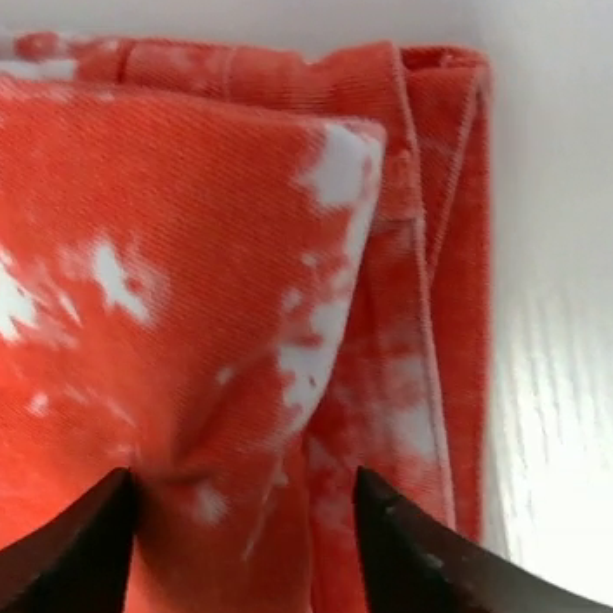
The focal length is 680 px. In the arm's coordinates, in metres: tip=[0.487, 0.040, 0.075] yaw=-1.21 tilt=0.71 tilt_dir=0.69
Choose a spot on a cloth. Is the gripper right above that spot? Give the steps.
Cloth: at (13, 266)
Where the gripper would land: (241, 485)
Error right in the picture ≈ -0.044 m
Error up in the picture ≈ 0.048 m
Picture right, in the arm's axes = (cos(yaw), sin(yaw)) = (cos(-1.21), sin(-1.21)) = (0.353, -0.936)
Picture up, in the arm's axes = (-sin(yaw), cos(yaw)) = (0.936, 0.353)
Move = error right × picture right + error up × picture up = -0.044 × (0.353, -0.936) + 0.048 × (0.936, 0.353) = (0.029, 0.058) m
Target = tip + move = (0.487, 0.040) + (0.029, 0.058) = (0.516, 0.098) m
Distance to move = √(0.029² + 0.058²) = 0.065 m
Lined up (within 0.02 m)? 0.065 ≥ 0.02, so no
